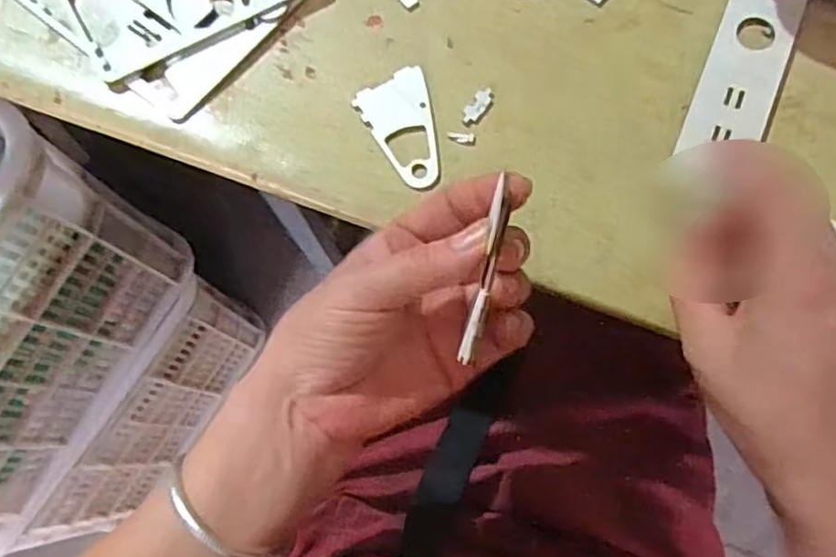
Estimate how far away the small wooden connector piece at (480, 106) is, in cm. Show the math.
Opposite edges: (491, 89), (464, 124)
Physical span ≈ 2.6 cm
Span in pixels = √((491 - 464)² + (124 - 89)²) = 44 px
Focal length ≈ 660 px
Depth = focal length × physical span / span in pixels = 660 × 2.6 / 44 = 39.0 cm
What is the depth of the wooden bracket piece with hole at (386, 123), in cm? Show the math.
Opposite edges: (383, 82), (438, 183)
Physical span ≈ 6.7 cm
Span in pixels = √((438 - 383)² + (183 - 82)²) = 115 px
Depth = focal length × physical span / span in pixels = 660 × 6.7 / 115 = 38.5 cm
